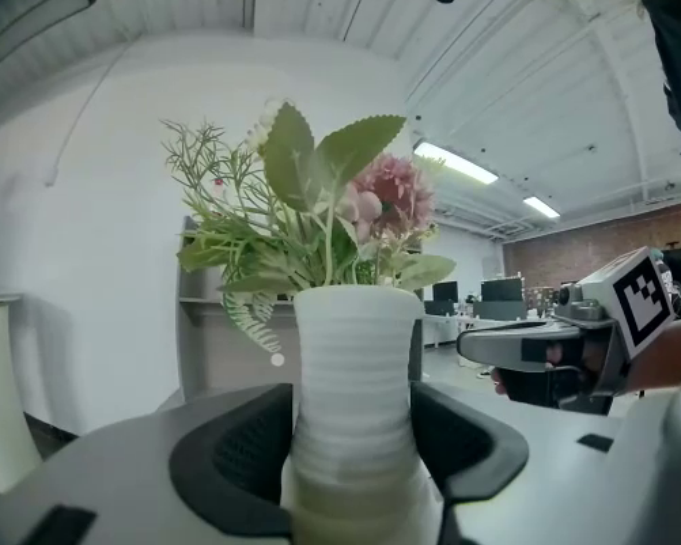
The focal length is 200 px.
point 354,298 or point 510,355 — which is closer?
point 354,298

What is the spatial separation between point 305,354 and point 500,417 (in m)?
0.09

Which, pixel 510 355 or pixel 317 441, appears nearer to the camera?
pixel 317 441

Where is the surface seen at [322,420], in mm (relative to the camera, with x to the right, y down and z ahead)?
(-9, 66, 79)

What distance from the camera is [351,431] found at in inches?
2.95

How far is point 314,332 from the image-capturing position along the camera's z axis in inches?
3.55

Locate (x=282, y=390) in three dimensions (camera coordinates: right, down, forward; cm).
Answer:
(-3.1, 6.0, 9.4)

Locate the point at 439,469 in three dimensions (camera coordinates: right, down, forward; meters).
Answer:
(0.045, 0.092, 0.065)

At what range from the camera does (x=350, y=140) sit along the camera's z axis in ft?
0.30

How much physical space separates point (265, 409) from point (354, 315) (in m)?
0.06

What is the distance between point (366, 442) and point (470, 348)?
12.5cm

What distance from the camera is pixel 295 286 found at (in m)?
0.10

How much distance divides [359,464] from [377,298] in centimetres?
7.8

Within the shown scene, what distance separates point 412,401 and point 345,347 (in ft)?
0.17

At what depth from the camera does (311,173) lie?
0.09 m

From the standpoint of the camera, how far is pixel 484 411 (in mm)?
61

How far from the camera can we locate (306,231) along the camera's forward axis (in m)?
0.10

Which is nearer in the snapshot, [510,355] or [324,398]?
[324,398]

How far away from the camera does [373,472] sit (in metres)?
0.07

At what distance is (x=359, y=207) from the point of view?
0.10 meters

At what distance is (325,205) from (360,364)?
0.248 ft
